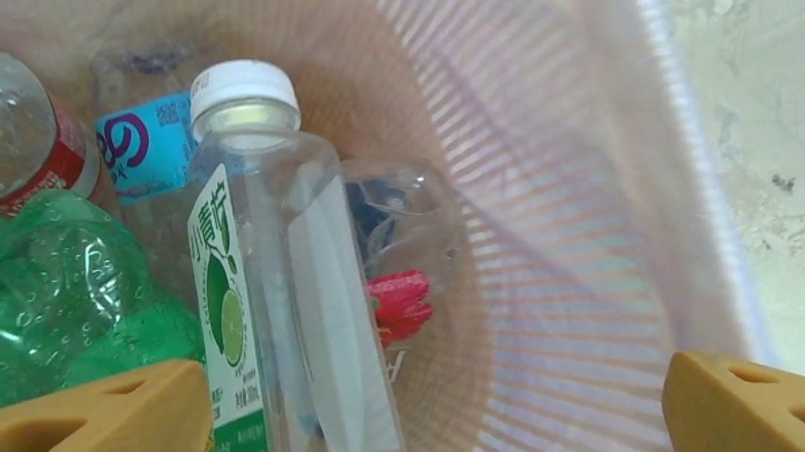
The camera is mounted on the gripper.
[request] Turning the picture a quarter turn clockwise, is the blue-labelled bottle near [142, 142] then above or below the white-capped bottle near [270, 324]?
[reply] Above.
[request] Would a line sliding down from the top of the photo reach the dimpled green bottle near [61, 304] before the red-labelled bottle near [27, 142]?
[reply] No.
[request] If sunlight bounced off a mirror at the dimpled green bottle near [61, 304] and landed on the white-capped bottle near [270, 324], which way in the frame would the reflected light travel, right or left?
[reply] Right.
[request] Once the picture is rotated 180 degrees, which would have the smaller top-origin y pixel value, the red-labelled bottle near [27, 142] or the dimpled green bottle near [61, 304]?
[reply] The dimpled green bottle.
[request] Compared with the right side of the image, does the left side show less or more of the red-labelled bottle near [27, 142]?
[reply] More.
[request] Which vertical line of a 3x3 composition grid lies closer to the blue-labelled bottle near [142, 142]: right or left?
[reply] Left.
